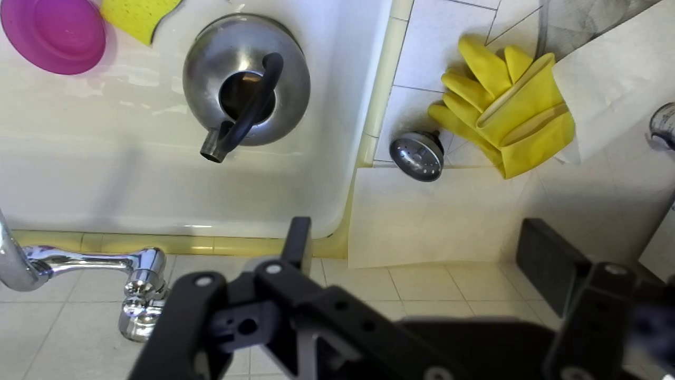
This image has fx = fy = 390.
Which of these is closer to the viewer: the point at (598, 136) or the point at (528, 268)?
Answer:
point at (528, 268)
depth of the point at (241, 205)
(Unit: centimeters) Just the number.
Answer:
63.2
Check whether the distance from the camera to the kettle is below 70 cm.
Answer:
Yes
